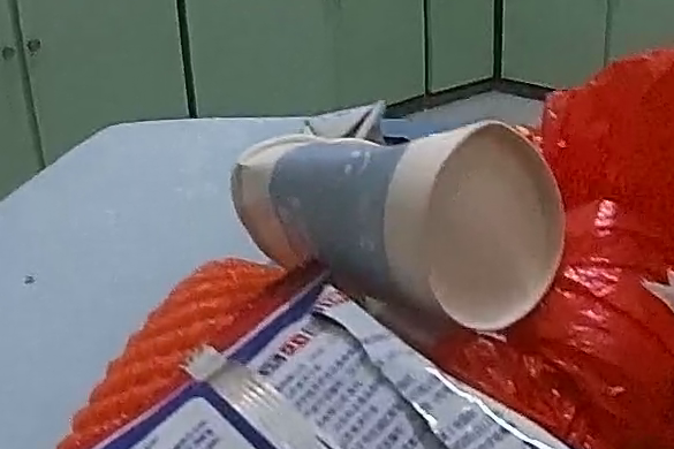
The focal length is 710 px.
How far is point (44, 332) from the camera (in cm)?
32.5
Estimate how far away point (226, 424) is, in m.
0.159
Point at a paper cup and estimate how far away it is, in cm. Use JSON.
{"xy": [444, 225], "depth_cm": 16.4}
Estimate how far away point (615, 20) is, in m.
2.150
